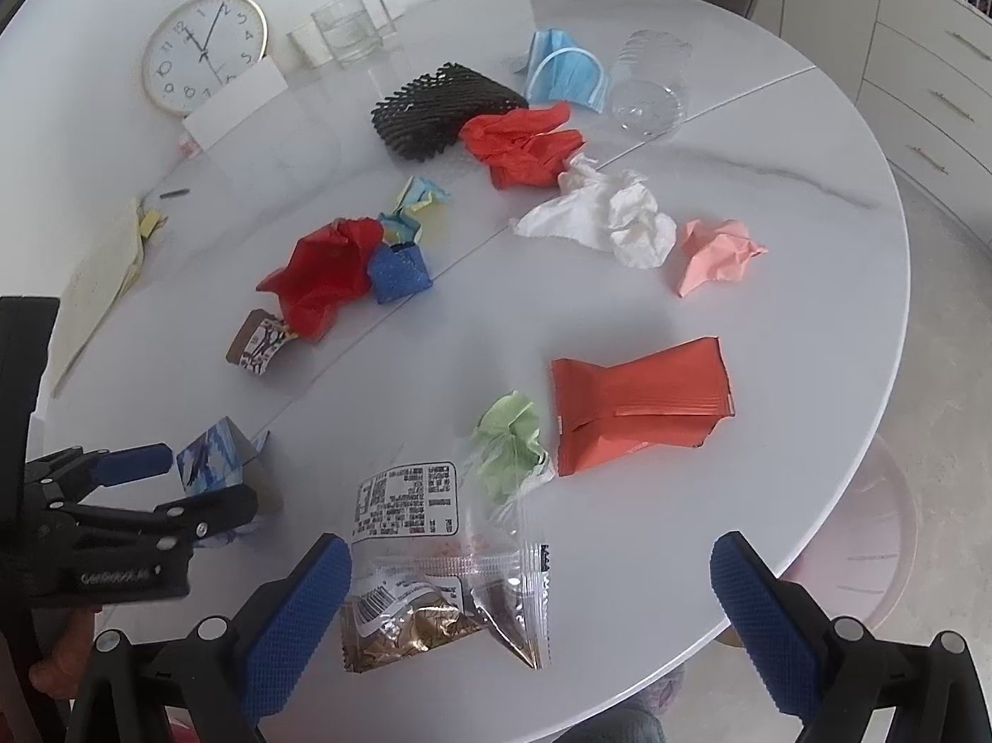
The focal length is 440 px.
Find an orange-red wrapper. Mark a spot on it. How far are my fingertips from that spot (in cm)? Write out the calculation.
Where the fingertips would meet: pixel (533, 535), depth ≈ 12.9 cm
Orange-red wrapper: pixel (673, 394), depth ≈ 17.8 cm
Forward = object depth - fingertip depth = 17.8 - 12.9 = 4.9 cm
Right of the fingertips ≈ 6.0 cm
Down from the fingertips ≈ -4.6 cm
Total distance = √(forward² + right² + down²) = √(4.9² + 6.0² + (-4.6)²) = 9.0 cm
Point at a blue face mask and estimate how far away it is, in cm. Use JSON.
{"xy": [564, 70], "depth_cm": 28.5}
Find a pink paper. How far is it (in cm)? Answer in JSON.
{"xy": [720, 251], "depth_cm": 20.2}
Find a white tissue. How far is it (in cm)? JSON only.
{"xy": [610, 213], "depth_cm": 21.5}
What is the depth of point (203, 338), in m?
0.29
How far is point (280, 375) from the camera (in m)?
0.25
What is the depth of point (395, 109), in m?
0.31
